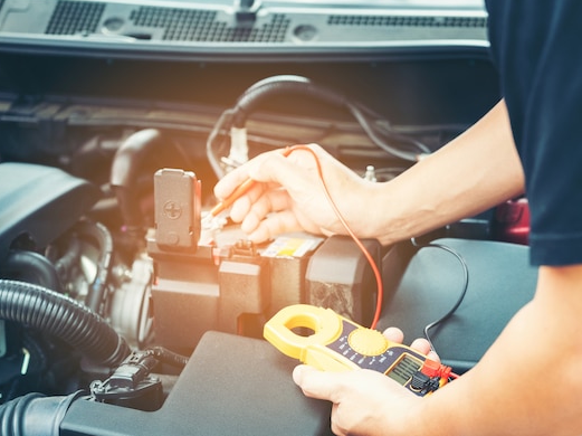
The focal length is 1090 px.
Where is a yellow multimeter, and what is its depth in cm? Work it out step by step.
Pixel: (351, 347)
Endpoints: (268, 322), (447, 380)
Apparent span = sqrt((447 - 268)^2 + (380 - 322)^2) = 188 px
Actual span ≈ 18.9 cm
Depth = focal length * actual span / apparent span = 1090 * 18.9 / 188 = 109.6 cm
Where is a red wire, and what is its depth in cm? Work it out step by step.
Pixel: (349, 231)
Endpoints: (302, 144), (380, 316)
Apparent span = sqrt((380 - 302)^2 + (316 - 144)^2) = 189 px
Actual span ≈ 21.0 cm
Depth = focal length * actual span / apparent span = 1090 * 21.0 / 189 = 121.1 cm
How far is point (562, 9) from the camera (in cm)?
80.1
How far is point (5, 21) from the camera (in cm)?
167.3
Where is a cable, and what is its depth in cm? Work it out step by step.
Pixel: (308, 91)
Endpoints: (223, 111), (427, 149)
Apparent span = sqrt((427 - 223)^2 + (149 - 111)^2) = 208 px
Actual span ≈ 28.5 cm
Depth = focal length * actual span / apparent span = 1090 * 28.5 / 208 = 149.4 cm
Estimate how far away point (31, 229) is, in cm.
128.9
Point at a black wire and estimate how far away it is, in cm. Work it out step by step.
Pixel: (459, 296)
Endpoints: (435, 351), (447, 246)
Apparent span = sqrt((447 - 435)^2 + (351 - 246)^2) = 106 px
Actual span ≈ 12.3 cm
Depth = focal length * actual span / apparent span = 1090 * 12.3 / 106 = 126.5 cm
